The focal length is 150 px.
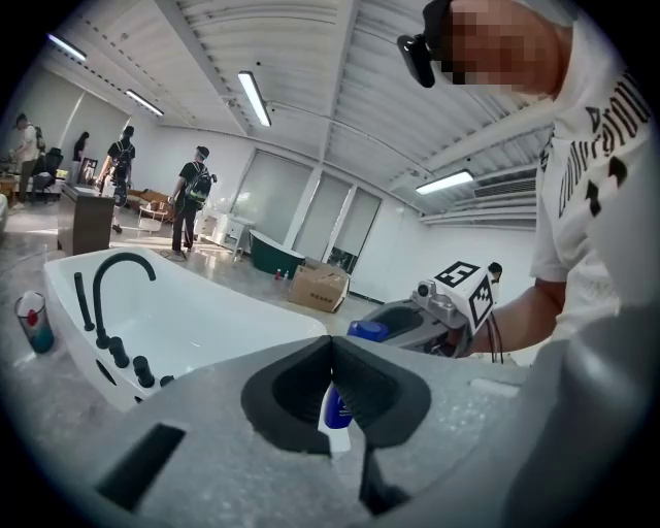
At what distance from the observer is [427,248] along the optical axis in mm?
3856

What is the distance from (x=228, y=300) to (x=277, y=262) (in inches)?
87.34

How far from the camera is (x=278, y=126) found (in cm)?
257.7

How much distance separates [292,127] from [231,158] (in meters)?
1.798

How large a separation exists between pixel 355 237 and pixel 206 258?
3.379 m

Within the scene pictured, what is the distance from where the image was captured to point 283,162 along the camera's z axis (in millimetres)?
3384

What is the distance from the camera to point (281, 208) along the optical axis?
3584mm

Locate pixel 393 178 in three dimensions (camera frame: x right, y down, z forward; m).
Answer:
(1.430, -1.877, 3.172)

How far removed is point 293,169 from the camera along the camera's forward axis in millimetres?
3451

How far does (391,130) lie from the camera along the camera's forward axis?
1.821 metres

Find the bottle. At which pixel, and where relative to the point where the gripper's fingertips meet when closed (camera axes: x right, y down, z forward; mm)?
(368, 331), offset (36, 29, 60)

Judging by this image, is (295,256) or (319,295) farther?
(295,256)

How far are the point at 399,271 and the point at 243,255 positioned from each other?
4.073 meters

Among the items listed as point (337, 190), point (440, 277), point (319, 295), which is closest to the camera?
point (440, 277)

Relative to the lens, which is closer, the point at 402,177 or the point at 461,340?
the point at 461,340

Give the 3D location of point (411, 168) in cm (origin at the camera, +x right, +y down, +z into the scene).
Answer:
(155.3, -177.1, 252.5)

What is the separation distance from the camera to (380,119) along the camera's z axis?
1.691 metres

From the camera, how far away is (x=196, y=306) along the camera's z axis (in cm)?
79.3
